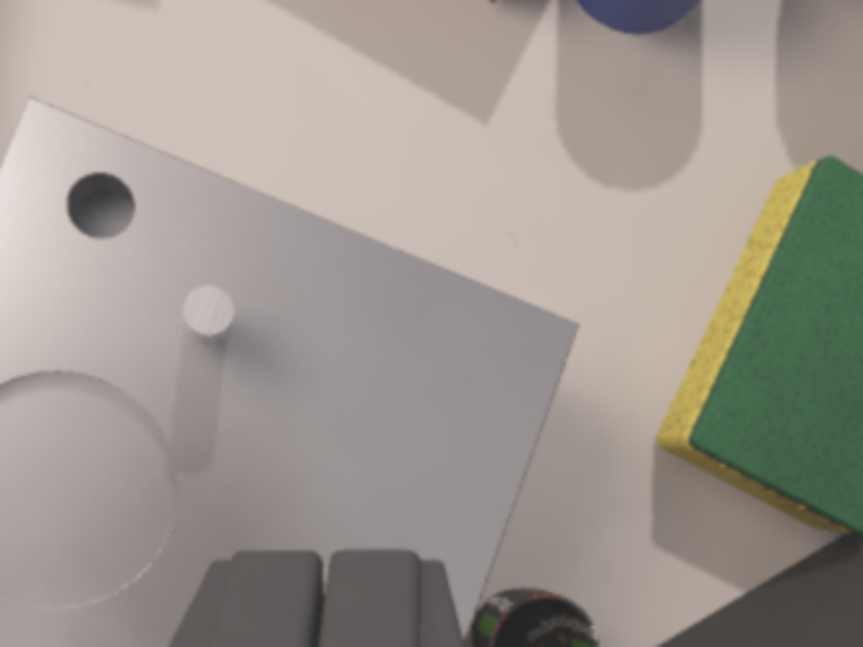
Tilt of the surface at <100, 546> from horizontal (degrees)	0
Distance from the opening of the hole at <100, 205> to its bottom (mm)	19
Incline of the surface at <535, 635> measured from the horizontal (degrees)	0
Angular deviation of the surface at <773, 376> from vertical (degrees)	90
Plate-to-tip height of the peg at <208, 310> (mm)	25
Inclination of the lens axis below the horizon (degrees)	77
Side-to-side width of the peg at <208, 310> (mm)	10
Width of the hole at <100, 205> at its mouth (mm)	15
